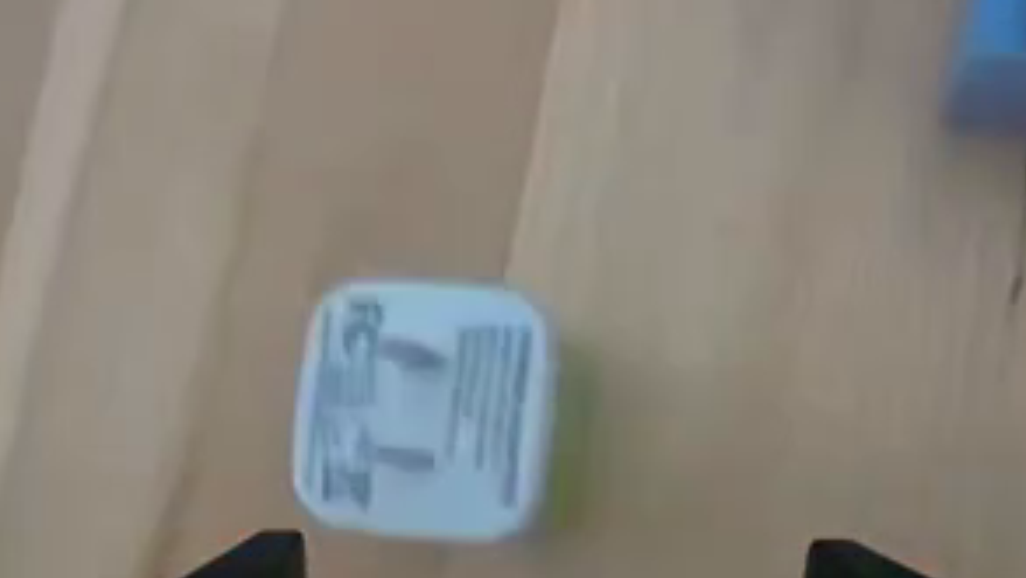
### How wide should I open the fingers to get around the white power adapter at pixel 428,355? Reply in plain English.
33 mm, roughly.

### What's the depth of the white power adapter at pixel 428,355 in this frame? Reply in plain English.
Estimated at 142 mm.

